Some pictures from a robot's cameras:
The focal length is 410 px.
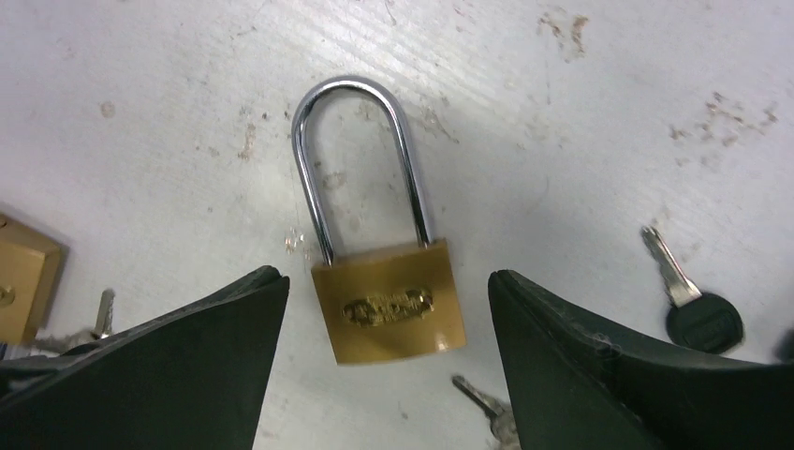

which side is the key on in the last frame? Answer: Right.
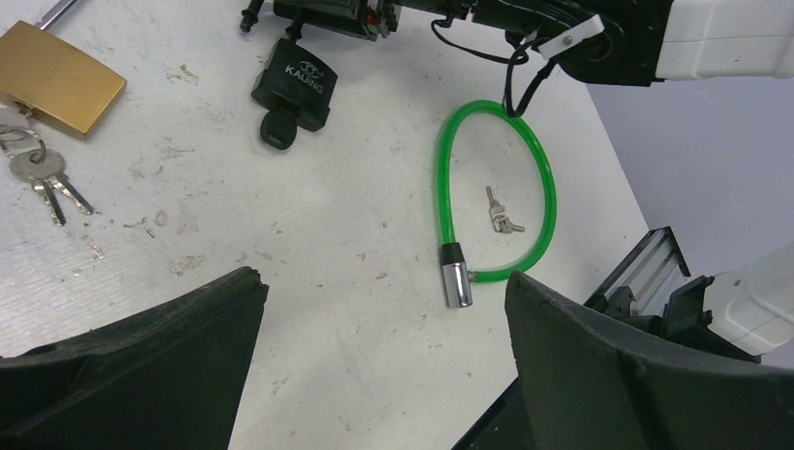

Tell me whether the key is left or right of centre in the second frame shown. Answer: Left.
